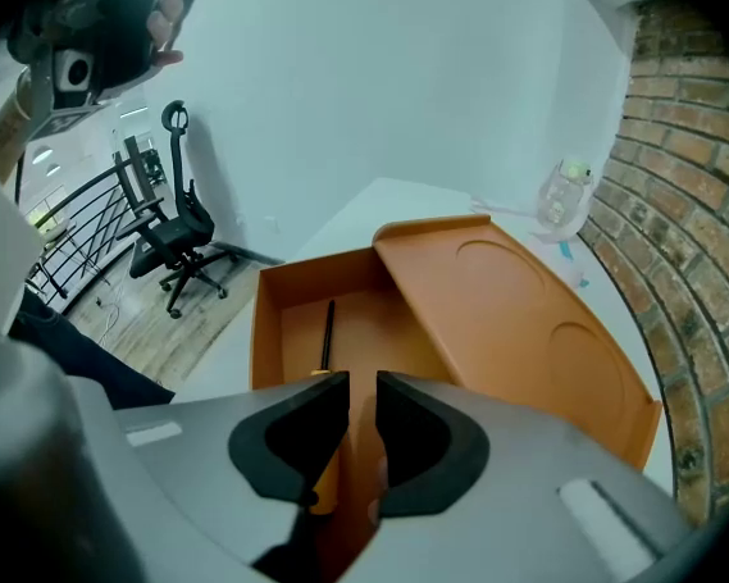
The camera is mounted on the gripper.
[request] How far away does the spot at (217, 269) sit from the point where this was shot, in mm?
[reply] 1247mm
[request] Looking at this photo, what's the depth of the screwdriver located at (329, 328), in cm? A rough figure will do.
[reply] 18cm
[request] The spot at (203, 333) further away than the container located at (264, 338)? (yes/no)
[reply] yes
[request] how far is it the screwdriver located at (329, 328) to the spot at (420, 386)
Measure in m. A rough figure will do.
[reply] 0.11m
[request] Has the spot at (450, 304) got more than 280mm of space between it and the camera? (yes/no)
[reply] no
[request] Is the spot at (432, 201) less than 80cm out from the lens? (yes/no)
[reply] yes
